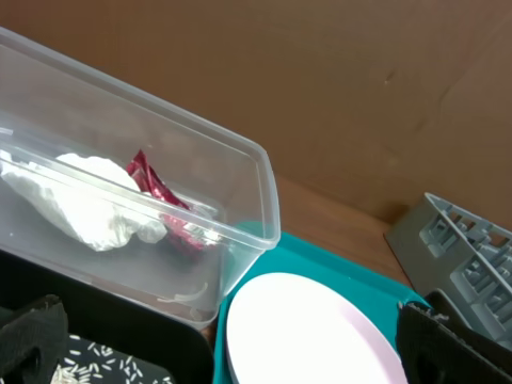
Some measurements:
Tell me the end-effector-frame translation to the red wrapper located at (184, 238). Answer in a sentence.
The fingertips will meet the red wrapper located at (184, 238) after a gripper-frame move of 35 mm to the left, 65 mm down and 136 mm forward.
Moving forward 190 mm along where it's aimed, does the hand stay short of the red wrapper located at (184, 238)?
No
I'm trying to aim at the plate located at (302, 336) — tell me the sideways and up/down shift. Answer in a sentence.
To aim the arm at the plate located at (302, 336), jog it 65 mm to the right and 193 mm down.
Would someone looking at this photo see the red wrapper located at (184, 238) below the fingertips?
No.
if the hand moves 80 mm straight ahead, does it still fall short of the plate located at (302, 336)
Yes
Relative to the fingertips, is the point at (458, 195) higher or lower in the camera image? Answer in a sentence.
The point at (458, 195) is higher in the camera image.
